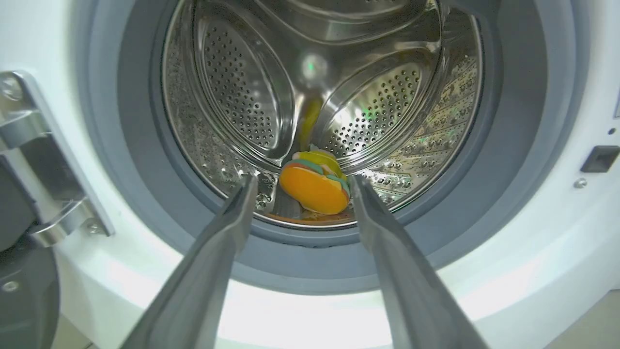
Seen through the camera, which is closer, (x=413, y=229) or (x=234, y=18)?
(x=413, y=229)

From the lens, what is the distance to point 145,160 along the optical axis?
19.3 cm

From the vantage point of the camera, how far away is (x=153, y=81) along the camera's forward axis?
0.673 feet

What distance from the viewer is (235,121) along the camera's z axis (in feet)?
1.857

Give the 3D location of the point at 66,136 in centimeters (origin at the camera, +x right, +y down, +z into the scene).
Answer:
(-17.7, -2.4, 16.6)

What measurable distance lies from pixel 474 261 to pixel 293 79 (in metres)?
0.463

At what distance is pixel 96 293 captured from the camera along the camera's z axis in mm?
235

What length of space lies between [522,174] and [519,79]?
0.069 meters

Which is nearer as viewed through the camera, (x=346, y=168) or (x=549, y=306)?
(x=549, y=306)

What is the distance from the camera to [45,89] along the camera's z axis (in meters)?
0.148

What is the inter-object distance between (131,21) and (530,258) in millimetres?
375

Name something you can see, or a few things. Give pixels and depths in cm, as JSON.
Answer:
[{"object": "plush toy", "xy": [316, 186], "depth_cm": 45.3}, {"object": "door hinge bracket", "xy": [44, 155], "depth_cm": 16.6}]

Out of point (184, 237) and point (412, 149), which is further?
point (412, 149)

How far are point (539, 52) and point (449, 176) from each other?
0.133 m

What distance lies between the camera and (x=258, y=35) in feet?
1.555

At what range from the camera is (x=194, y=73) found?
0.497 meters

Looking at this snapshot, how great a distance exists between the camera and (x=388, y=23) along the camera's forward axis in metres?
0.454

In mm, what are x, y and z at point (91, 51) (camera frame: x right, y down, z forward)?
(-128, -70, 134)
